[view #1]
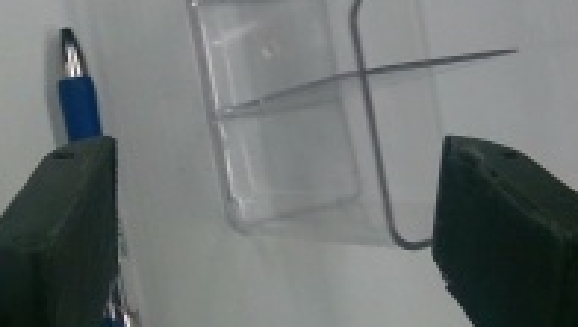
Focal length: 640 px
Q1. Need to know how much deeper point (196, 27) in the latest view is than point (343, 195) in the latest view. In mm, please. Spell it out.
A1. fifty-five millimetres

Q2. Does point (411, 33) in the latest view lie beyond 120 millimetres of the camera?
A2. yes

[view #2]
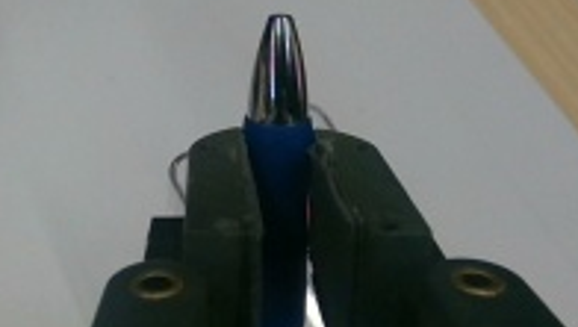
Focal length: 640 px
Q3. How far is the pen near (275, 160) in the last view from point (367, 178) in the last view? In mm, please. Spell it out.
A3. eighteen millimetres

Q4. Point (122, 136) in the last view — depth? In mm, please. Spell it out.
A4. three hundred twenty-seven millimetres

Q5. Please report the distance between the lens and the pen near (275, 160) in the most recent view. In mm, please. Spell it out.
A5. one hundred four millimetres

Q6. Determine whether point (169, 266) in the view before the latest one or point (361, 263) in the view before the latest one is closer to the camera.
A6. point (169, 266) in the view before the latest one

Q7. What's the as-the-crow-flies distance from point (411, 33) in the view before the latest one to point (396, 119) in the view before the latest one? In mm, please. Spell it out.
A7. fifty-two millimetres

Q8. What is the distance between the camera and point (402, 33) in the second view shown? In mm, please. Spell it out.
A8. three hundred ninety-four millimetres

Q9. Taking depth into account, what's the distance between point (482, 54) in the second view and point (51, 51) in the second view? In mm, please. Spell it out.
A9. two hundred fifty-three millimetres

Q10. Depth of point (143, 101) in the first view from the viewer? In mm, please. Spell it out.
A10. two hundred sixteen millimetres

